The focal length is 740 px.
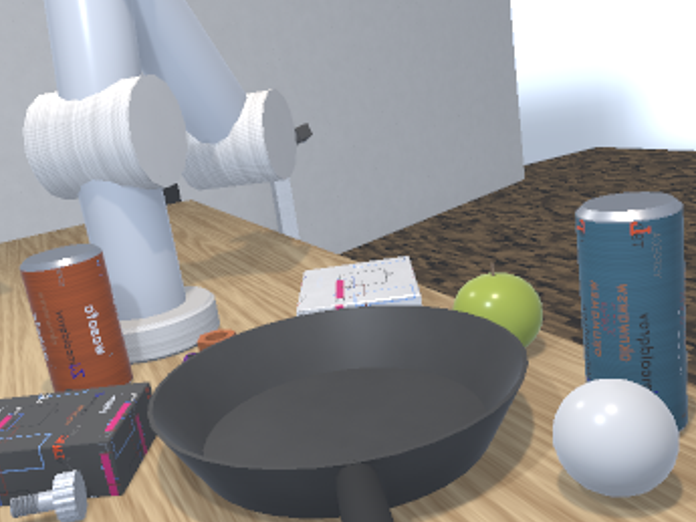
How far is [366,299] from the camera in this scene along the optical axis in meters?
0.623

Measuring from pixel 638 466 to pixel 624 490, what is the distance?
0.055 ft

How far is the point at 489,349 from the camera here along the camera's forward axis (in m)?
0.507

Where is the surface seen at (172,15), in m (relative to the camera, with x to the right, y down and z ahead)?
(-0.169, -0.235, 0.704)

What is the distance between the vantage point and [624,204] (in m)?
0.410

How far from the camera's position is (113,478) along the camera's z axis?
0.441 meters

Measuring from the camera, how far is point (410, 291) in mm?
627

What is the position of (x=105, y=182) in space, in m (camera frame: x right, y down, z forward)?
(-0.215, -0.070, 0.644)

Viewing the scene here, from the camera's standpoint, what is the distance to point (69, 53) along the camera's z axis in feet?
2.063

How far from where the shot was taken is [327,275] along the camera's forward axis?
0.711 metres

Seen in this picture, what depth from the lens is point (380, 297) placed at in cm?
62.3

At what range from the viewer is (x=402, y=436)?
0.463 m

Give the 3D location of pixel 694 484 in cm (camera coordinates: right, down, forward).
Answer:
(17.3, 11.3, 38.5)
